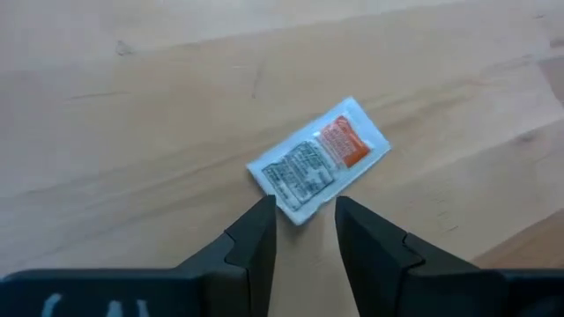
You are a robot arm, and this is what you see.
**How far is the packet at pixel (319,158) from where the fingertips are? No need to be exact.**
1 inch

